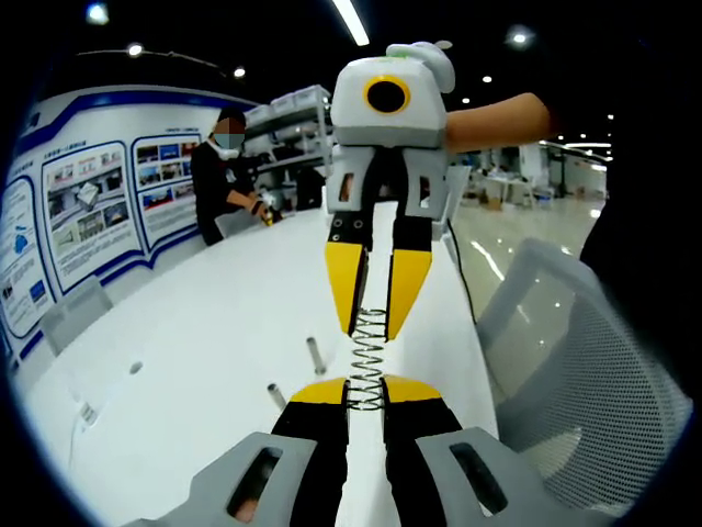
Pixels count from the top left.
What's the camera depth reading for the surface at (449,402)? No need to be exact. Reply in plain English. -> 220 millimeters from the camera.
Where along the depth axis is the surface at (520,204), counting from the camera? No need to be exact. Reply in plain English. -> It's about 4055 millimeters away.
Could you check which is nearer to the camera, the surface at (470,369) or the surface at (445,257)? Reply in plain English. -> The surface at (470,369) is closer to the camera.
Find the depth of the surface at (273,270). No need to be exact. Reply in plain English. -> The surface at (273,270) sits about 656 millimeters away.
